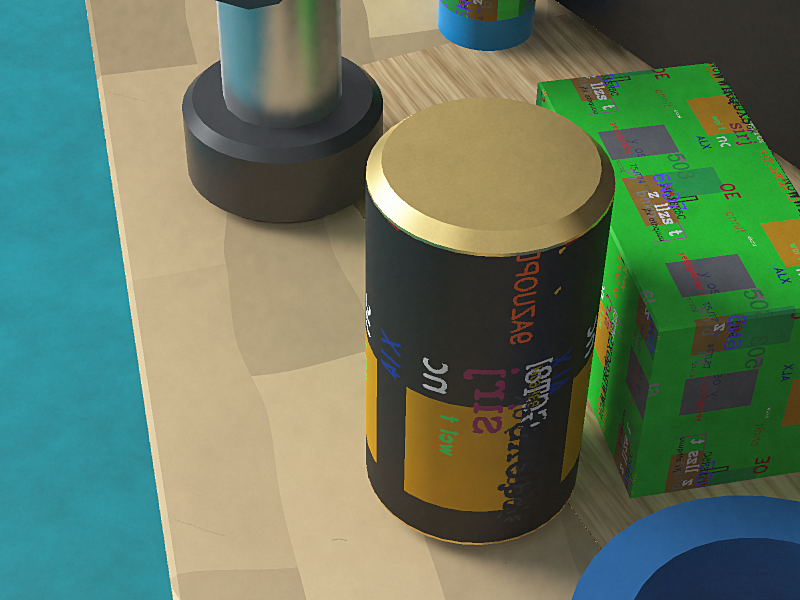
> Please report the distance between the lens and the surface at 627,595. I need it in cm. A rough figure will do.
Around 40 centimeters.
> camera to the box located at 691,282 distance pls
I need it in cm. A rough figure will do.
The box located at 691,282 sits about 46 centimeters away.
> Can you tell how far the surface at 467,257 is from the camera? I need it in cm. A rough figure will do.
Its depth is about 40 centimeters.
> Please compute the straight-line distance between the box located at 691,282 and the can located at 481,314. I need it in cm. A rough figure will do.
roughly 8 centimeters
> Determine the additional camera distance of the surface at 349,69 over the surface at 746,420. I need it in cm. A rough figure will do.
Around 13 centimeters deeper.
> Does the surface at 269,4 sit beyond the 100 centimeters mark from the camera? Return a boolean.
False
> Taking 20 centimeters as the threshold, is the surface at 507,512 beyond it from the camera? Return a boolean.
True
